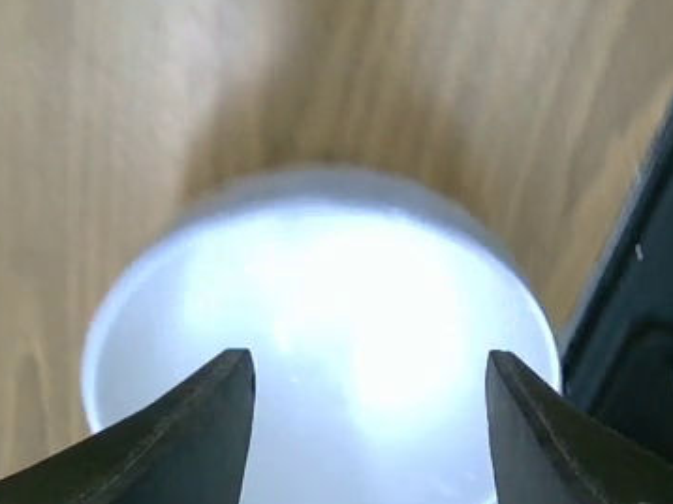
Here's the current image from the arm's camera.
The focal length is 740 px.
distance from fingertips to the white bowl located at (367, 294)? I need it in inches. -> 3.1 in
